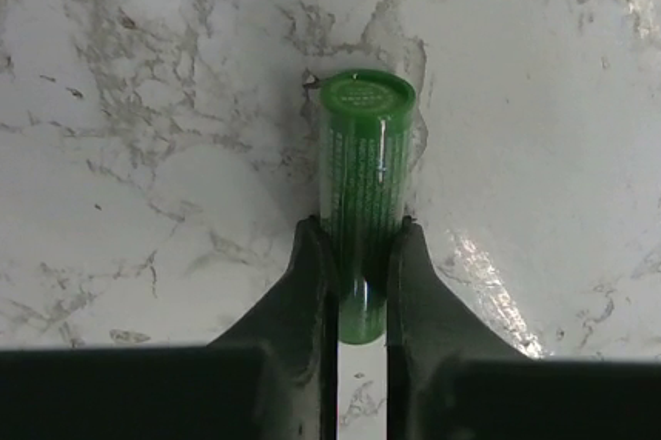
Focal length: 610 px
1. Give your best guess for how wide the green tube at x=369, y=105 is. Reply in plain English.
The green tube at x=369, y=105 has a width of 1.8 cm.
